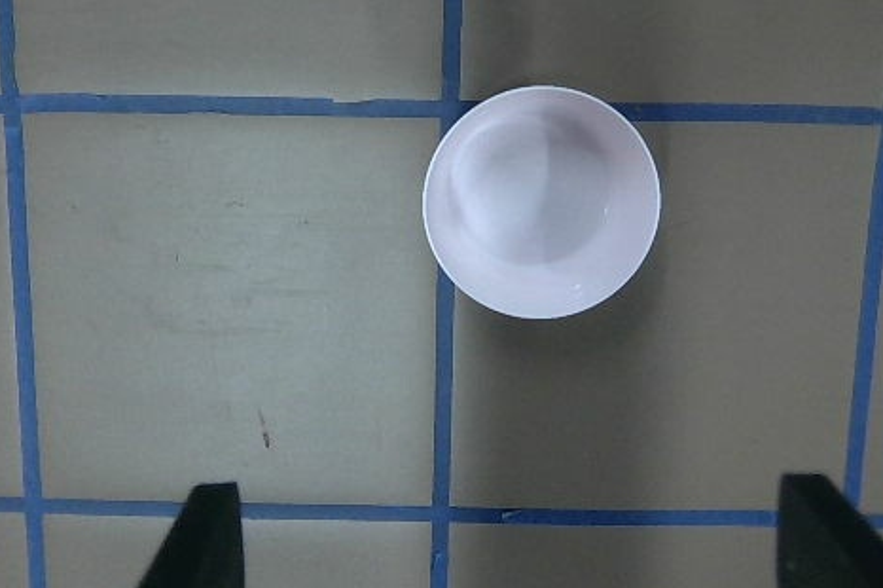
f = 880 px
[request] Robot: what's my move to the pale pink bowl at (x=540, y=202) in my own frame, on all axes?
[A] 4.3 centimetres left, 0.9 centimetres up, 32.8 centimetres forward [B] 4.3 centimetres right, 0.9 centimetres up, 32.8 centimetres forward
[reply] B
